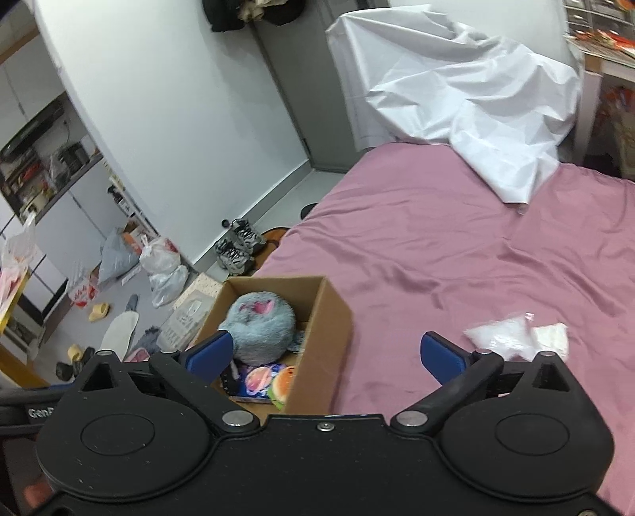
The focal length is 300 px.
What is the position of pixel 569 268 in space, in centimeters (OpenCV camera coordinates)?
(30.3, 0.8, 27.4)

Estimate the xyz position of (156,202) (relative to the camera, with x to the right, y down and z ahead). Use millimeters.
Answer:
(-735, -261, 1127)

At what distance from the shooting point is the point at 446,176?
490mm

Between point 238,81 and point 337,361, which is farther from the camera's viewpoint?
point 238,81

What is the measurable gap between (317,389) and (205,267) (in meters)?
1.241

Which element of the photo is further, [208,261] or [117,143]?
[208,261]

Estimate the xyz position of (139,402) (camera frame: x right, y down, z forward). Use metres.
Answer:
(-0.044, 0.033, 0.054)

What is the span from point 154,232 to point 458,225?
1.443m

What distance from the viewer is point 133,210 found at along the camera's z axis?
1.266m

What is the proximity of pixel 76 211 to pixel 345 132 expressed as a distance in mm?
2008

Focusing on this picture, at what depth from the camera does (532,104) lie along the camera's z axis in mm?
457

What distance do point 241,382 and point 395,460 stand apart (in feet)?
1.050

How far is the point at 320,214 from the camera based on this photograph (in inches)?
21.46

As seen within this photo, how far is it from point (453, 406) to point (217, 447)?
5.3 cm

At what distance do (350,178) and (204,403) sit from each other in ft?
1.913

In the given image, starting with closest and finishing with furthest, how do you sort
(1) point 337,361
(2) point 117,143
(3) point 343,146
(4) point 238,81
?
(1) point 337,361, (2) point 117,143, (4) point 238,81, (3) point 343,146

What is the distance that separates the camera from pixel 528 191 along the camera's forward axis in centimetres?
36.3

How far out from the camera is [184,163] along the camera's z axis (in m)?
1.168

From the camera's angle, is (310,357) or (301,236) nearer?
(310,357)

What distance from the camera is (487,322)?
27.5 centimetres

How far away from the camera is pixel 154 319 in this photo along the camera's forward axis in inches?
48.62

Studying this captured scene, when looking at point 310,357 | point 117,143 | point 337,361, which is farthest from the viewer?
point 117,143

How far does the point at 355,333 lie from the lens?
0.354 meters
